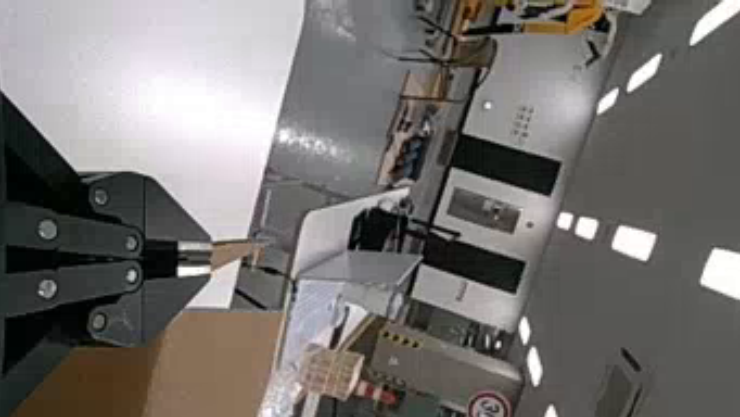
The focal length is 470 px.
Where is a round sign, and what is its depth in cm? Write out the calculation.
Pixel: (489, 407)
Edge pixels: (469, 411), (511, 411)
Size in pixels = 511 − 469 = 42 px
Actual size ≈ 42.9 cm
Distance from the camera = focal length × actual size / size in pixels = 470 × 42.9 / 42 = 480.1 cm
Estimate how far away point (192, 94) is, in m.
0.401
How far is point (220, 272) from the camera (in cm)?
52.3
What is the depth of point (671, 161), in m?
4.854
